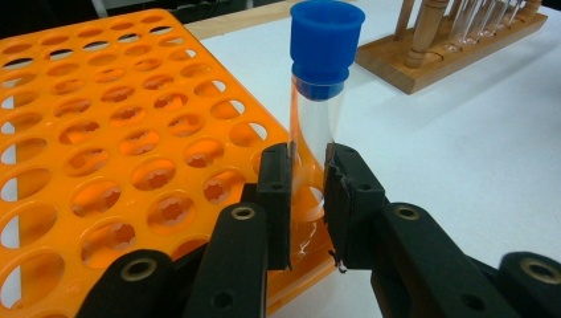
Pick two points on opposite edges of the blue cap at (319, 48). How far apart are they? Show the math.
True size ≈ 1.3 cm
Endpoints: (290, 48), (355, 50)
Apparent size = √((355 - 290)² + (50 - 48)²) = 65 px
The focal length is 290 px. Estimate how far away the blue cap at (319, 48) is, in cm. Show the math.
Depth = focal length · true size / apparent size = 290 · 1.3 / 65 = 5.8 cm
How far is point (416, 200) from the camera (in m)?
0.170
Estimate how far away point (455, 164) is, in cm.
19.0
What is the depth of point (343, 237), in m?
0.078
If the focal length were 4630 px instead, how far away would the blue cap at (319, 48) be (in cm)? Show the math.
Depth = focal length · true size / apparent size = 4630 · 1.3 / 65 = 92.6 cm
